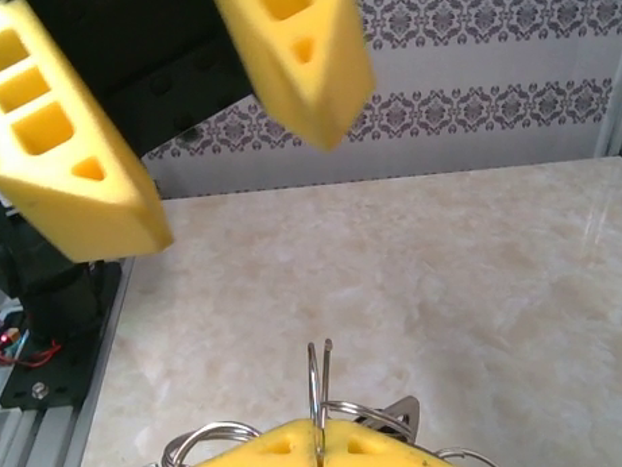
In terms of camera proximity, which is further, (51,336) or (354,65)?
(51,336)

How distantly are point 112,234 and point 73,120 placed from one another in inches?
0.94

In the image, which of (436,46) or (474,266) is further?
(436,46)

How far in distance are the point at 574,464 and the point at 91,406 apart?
386mm

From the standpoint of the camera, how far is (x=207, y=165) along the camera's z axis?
2.607 ft

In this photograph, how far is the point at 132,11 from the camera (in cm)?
15.0

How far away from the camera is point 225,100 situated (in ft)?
0.585

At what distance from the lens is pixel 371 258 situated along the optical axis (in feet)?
1.992

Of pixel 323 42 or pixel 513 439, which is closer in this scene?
pixel 323 42

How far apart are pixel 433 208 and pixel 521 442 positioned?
35.5 centimetres

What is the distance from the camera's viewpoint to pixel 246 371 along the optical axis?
0.472 metres

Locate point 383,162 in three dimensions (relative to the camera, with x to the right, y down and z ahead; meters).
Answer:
(0.114, -0.110, 0.829)

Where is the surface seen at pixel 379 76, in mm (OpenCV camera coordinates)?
(98, -223, 759)

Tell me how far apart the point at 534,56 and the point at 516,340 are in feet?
1.560

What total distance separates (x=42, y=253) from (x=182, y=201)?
311 millimetres

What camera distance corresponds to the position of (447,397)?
1.430 ft

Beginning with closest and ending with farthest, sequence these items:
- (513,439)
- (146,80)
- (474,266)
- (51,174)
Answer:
1. (51,174)
2. (146,80)
3. (513,439)
4. (474,266)

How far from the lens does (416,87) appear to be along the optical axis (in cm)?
77.4

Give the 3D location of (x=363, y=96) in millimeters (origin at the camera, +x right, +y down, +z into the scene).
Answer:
(12, -31, 121)

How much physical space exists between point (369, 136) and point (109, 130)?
0.706 meters

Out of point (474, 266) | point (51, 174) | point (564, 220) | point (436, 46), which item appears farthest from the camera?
point (436, 46)

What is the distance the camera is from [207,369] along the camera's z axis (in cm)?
47.5

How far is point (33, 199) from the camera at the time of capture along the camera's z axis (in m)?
0.106
